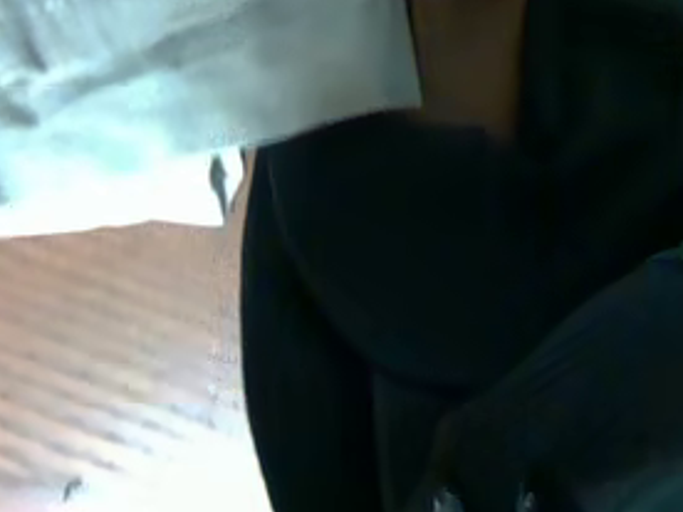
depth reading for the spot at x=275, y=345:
23.0 centimeters
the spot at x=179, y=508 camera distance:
24.5 centimeters
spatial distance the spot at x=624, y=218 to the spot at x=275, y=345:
10.7 centimeters
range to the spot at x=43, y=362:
24.5 centimeters
